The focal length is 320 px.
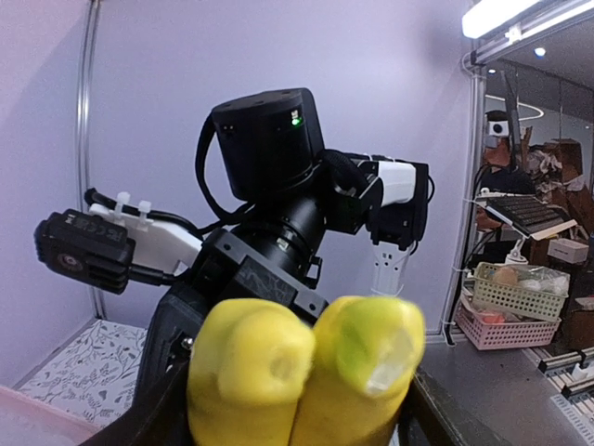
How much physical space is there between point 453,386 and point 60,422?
0.806 metres

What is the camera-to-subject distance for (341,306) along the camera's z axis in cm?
7.5

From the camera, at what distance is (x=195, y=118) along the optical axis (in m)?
0.717

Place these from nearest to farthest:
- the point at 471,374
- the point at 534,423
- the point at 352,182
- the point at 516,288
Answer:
the point at 352,182
the point at 534,423
the point at 471,374
the point at 516,288

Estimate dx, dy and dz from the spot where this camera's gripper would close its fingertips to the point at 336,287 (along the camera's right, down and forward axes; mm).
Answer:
(108, 125, 702)

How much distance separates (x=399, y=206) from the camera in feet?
1.511

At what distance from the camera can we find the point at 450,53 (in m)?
0.649

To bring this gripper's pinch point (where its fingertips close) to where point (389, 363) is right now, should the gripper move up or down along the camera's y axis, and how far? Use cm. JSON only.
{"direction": "up", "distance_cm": 2.0}

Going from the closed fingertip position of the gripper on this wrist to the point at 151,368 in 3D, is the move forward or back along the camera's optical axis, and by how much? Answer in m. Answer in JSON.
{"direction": "forward", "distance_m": 0.020}

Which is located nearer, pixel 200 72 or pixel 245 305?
pixel 245 305

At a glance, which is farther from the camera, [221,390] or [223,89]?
[223,89]

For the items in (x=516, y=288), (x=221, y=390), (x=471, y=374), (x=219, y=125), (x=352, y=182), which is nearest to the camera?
(x=221, y=390)

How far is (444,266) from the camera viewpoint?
0.758 metres

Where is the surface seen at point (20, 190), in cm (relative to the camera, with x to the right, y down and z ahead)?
(-61.4, -6.2, 52.6)

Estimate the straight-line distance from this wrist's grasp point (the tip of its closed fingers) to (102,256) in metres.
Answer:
0.105

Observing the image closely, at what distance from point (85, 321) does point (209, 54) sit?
2.662ft

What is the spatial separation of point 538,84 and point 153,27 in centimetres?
472.7

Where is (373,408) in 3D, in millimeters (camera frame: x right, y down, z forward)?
(18, 44, 63)

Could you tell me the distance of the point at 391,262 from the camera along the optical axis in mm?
489

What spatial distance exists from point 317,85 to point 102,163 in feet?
1.980

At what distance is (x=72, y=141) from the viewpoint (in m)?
0.702

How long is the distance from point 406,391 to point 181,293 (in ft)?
0.343

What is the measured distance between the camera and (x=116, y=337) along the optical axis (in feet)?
2.318

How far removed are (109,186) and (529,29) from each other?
1014 mm

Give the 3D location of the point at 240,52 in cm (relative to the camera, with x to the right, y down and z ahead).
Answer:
(-12.7, -39.7, 68.1)

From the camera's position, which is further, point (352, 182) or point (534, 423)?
point (534, 423)

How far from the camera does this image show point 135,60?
27.27 inches
